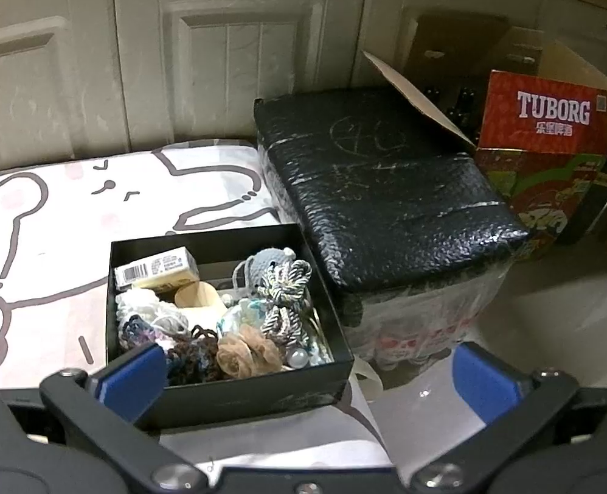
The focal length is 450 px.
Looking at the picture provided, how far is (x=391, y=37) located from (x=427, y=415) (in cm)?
55.6

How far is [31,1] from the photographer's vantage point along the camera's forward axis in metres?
0.441

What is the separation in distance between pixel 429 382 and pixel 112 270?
44.1 centimetres

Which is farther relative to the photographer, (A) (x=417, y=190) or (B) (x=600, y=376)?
(B) (x=600, y=376)

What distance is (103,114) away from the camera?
59.9 cm

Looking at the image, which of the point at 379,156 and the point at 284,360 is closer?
the point at 284,360

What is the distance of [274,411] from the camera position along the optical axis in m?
0.377

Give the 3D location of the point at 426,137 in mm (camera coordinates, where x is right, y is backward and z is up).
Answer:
(162, -576, 144)

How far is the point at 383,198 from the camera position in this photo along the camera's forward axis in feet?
1.618

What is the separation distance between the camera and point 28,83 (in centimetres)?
52.1

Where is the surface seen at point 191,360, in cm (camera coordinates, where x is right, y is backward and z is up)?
(-9.0, -35.3, -9.2)

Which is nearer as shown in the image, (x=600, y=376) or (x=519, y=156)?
(x=519, y=156)

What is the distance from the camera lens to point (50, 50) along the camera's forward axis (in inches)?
19.77

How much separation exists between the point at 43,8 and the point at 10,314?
14.96 inches

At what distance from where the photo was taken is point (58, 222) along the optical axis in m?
0.532

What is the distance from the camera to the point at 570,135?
582 millimetres

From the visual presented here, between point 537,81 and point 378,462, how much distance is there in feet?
1.712

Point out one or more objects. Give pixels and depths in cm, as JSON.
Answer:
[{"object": "barcoded carton", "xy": [155, 269], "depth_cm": 41.1}, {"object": "black foam-wrapped block", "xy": [389, 178], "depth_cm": 51.6}, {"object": "shallow black box", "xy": [243, 394], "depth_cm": 34.5}, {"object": "red Tuborg carton", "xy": [547, 141], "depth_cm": 57.5}]
